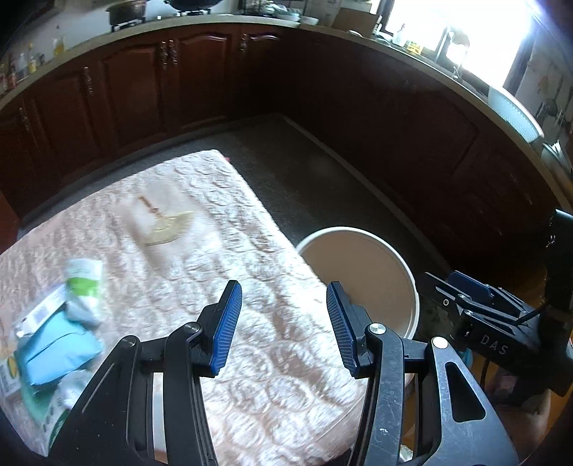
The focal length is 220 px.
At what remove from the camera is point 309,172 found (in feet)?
4.060

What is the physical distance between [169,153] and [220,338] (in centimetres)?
136.5

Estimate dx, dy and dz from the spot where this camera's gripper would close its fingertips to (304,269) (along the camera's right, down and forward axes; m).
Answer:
(0.024, 0.005, 0.120)

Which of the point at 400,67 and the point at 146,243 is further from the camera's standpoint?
the point at 400,67

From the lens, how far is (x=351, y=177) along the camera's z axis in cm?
127.3

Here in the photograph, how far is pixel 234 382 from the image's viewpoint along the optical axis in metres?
0.170

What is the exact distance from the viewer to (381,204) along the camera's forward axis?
3.877 feet

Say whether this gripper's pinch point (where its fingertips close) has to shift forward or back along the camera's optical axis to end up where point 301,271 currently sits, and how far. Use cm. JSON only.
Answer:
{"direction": "forward", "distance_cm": 11.6}

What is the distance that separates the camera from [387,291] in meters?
0.440

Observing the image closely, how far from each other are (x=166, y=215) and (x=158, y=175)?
0.092 meters

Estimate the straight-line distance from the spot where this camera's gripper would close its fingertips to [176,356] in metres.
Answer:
0.081

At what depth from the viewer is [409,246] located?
103.0 cm

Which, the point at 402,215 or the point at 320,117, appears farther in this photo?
the point at 320,117

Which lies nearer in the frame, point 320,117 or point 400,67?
point 400,67

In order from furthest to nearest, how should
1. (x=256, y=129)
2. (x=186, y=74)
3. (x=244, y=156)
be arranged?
1. (x=256, y=129)
2. (x=244, y=156)
3. (x=186, y=74)

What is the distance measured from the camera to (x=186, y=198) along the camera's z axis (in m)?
0.288

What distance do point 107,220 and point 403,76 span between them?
116.2 cm

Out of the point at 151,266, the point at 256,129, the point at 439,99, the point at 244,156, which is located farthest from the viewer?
the point at 256,129

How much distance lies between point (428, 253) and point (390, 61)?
1.008 meters

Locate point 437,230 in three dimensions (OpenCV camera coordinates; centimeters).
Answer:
(79.5, -2.5, 94.5)

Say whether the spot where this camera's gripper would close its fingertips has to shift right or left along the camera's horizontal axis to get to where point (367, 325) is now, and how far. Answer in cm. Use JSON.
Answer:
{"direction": "right", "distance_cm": 3.3}

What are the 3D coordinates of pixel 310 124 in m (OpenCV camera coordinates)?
(0.184, -0.745, 1.355)

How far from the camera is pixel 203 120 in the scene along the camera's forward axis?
118.0 centimetres

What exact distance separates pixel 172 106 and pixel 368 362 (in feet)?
4.425

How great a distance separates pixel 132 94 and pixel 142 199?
0.978 m

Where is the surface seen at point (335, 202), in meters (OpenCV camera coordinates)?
(0.272, -0.171, 1.130)

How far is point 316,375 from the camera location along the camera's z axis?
16.5 centimetres
